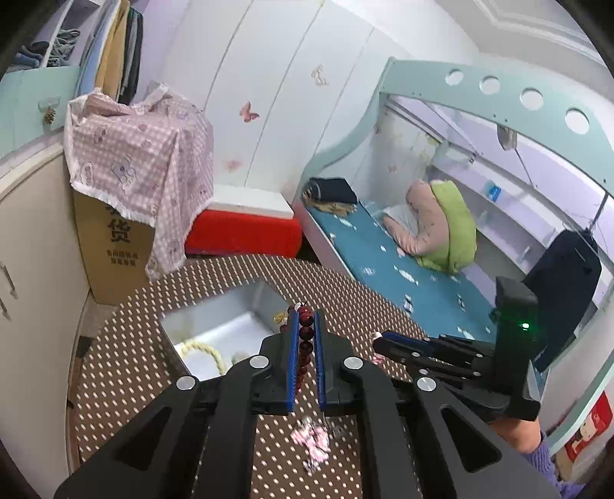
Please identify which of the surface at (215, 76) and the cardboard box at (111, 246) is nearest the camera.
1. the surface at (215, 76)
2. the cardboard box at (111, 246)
2
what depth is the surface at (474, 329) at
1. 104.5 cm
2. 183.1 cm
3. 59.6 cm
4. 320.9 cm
1
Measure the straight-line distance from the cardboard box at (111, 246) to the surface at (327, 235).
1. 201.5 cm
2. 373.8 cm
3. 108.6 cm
3
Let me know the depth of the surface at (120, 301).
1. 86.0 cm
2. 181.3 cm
1
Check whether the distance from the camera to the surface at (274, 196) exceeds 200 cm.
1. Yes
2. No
2
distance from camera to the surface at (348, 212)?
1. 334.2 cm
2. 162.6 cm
2
